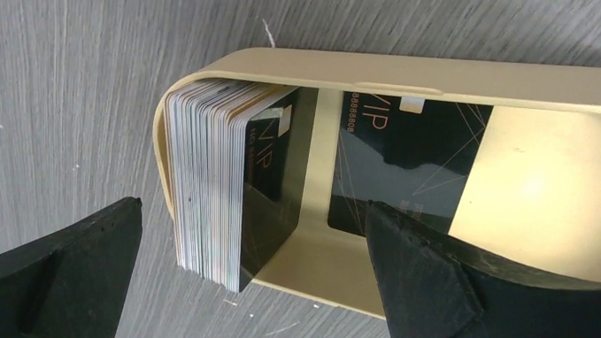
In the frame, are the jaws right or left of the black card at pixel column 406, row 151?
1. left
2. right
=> 1. left
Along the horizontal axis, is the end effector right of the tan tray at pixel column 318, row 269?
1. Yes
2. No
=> 2. No
